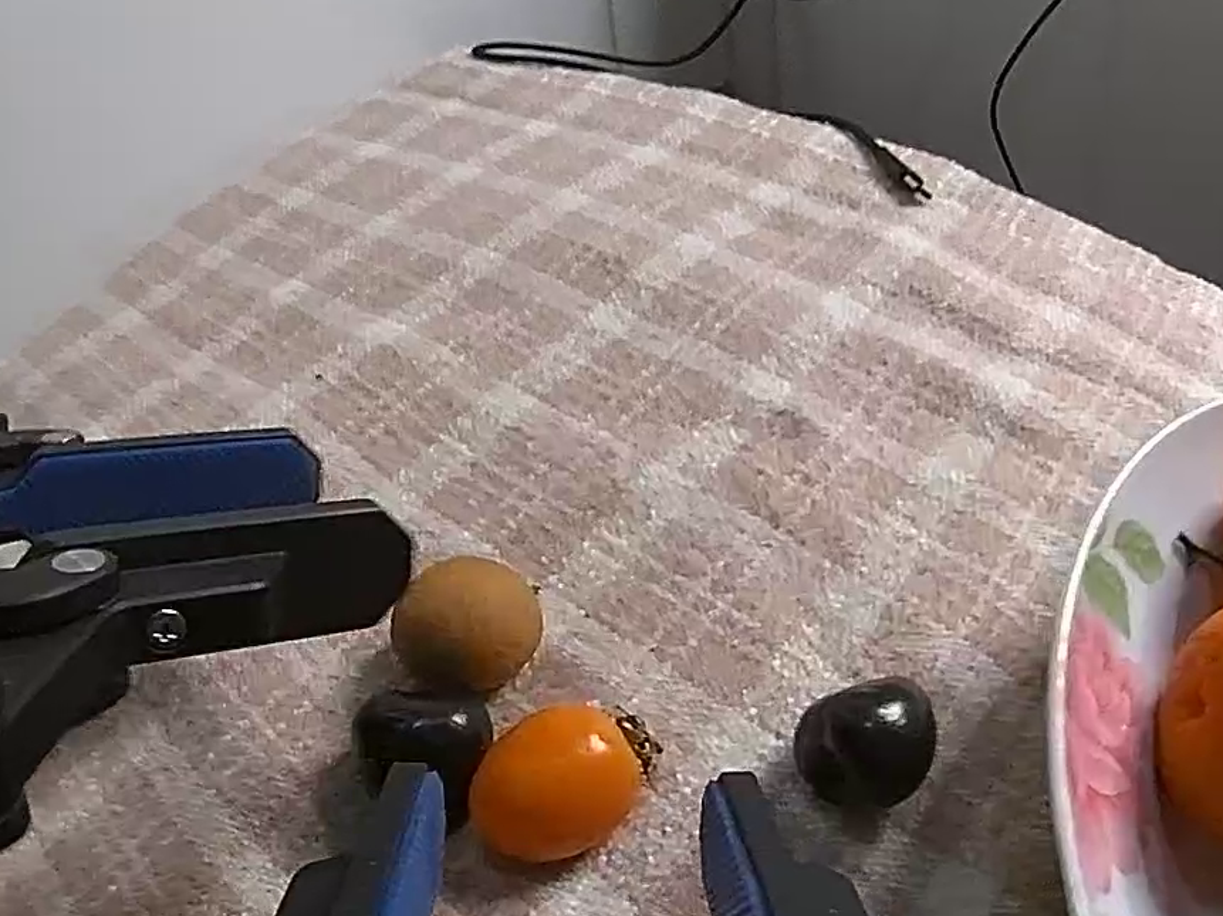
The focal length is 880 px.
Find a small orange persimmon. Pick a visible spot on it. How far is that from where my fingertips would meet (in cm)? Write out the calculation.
Where the fingertips would meet: at (569, 814), depth ≈ 12.9 cm
Small orange persimmon: at (557, 780), depth ≈ 13.5 cm
Forward = object depth - fingertip depth = 13.5 - 12.9 = 0.6 cm
Right of the fingertips ≈ -0.2 cm
Down from the fingertips ≈ -0.4 cm
Total distance = sqrt(forward^2 + right^2 + down^2) = sqrt(0.6^2 + (-0.2)^2 + (-0.4)^2) = 0.7 cm
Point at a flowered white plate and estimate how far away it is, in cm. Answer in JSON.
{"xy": [1098, 726], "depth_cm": 11.4}
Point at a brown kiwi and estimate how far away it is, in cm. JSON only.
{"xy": [468, 622], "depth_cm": 15.7}
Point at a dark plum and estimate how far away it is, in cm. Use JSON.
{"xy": [422, 737], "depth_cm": 14.7}
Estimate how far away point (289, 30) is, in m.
0.316
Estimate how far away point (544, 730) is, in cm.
14.0
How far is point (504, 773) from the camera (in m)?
0.138
